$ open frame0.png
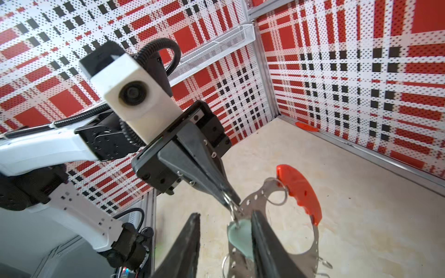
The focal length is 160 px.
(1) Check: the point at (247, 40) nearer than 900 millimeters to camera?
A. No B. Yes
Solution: B
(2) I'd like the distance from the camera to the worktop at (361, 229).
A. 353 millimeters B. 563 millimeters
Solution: A
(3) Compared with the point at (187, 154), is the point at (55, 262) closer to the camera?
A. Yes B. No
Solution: B
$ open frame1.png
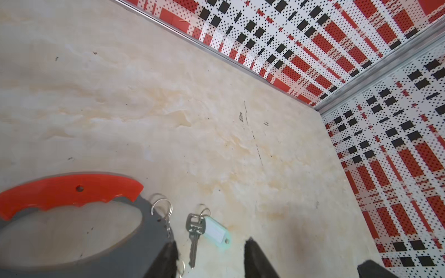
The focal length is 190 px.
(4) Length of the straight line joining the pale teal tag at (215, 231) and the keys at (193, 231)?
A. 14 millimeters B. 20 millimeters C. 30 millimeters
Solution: C
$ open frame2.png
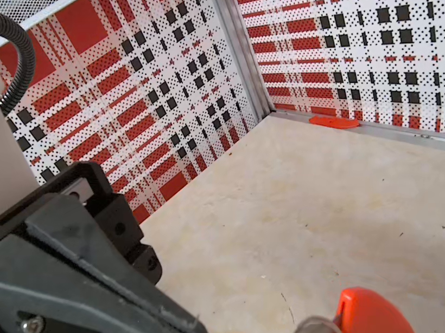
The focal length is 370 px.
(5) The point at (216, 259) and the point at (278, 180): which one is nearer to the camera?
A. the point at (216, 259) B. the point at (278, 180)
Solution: A
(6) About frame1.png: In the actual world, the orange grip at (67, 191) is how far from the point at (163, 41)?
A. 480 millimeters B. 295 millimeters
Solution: B
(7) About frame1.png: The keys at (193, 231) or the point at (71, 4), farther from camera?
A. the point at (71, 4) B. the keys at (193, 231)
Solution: A
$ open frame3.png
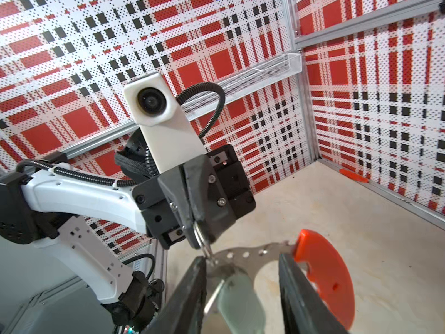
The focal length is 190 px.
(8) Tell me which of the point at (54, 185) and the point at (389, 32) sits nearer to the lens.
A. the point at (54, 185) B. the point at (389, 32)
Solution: A
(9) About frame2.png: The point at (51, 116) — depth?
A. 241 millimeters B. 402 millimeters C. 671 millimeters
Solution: C
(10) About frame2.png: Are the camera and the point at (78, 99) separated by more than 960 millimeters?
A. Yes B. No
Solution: B
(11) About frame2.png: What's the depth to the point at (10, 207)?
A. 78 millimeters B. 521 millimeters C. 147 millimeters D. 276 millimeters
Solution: C
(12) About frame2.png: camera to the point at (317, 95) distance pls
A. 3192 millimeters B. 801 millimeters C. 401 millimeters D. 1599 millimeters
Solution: B
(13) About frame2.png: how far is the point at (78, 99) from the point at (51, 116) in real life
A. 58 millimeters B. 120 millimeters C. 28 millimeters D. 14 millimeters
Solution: A
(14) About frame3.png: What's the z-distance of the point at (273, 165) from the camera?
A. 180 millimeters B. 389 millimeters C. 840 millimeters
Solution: C
